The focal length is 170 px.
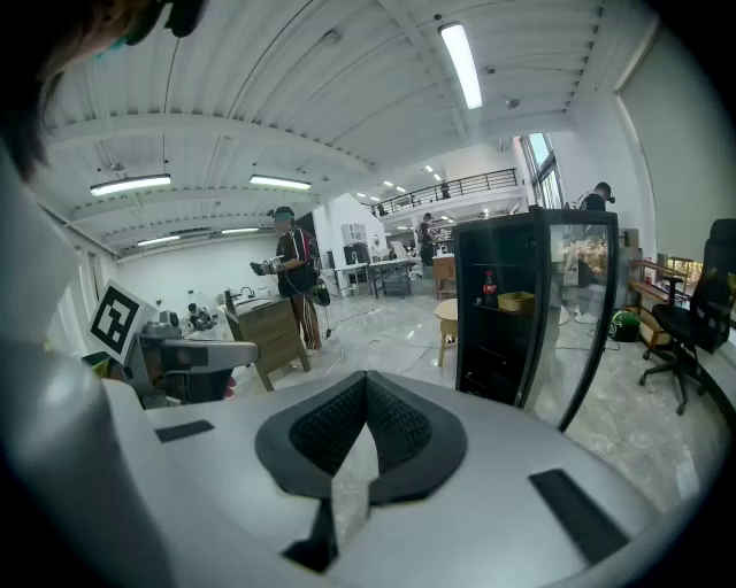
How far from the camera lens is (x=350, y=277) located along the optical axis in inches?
173.35

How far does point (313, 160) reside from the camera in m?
2.540

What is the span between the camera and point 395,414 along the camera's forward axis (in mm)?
78

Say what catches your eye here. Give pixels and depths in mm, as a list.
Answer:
- small yellow container [516,302]: 575 mm
- red-capped bottle [488,285]: 678 mm

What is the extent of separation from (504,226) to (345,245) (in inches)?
168.98

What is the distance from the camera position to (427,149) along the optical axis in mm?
2519

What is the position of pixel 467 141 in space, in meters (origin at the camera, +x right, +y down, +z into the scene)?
(1.597, -2.425, 2.081)

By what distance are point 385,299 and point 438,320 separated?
61.36 inches

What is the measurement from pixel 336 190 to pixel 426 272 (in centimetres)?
301.5

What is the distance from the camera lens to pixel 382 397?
0.288 feet

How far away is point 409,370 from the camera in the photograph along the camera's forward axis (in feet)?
4.493

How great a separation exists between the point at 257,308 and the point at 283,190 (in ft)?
11.531

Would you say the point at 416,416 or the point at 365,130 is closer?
the point at 416,416

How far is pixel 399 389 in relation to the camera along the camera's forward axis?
0.083 meters

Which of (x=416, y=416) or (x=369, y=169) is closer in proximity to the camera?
(x=416, y=416)

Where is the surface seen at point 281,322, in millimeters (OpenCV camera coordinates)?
(-726, 258, 1345)

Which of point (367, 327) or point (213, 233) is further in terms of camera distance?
point (213, 233)

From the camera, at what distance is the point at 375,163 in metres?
3.127
